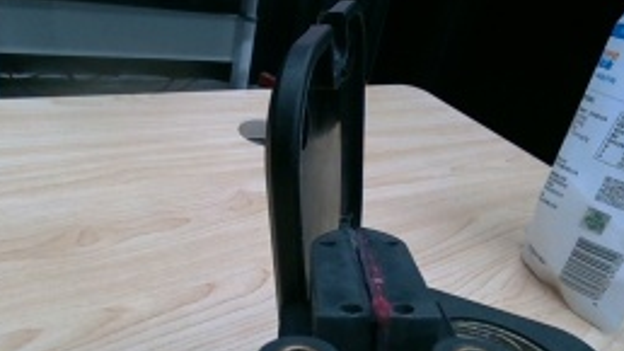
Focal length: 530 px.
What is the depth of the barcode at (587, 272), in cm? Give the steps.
Physical span ≈ 2.8 cm
Opposite edges: (578, 289), (602, 247)
Span in pixels = sqrt((602 - 578)^2 + (289 - 247)^2) = 48 px
Depth = focal length * physical span / span in pixels = 530 * 2.8 / 48 = 30.9 cm
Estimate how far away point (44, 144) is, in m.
0.346
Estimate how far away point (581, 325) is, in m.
0.311
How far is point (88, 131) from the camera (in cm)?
36.9
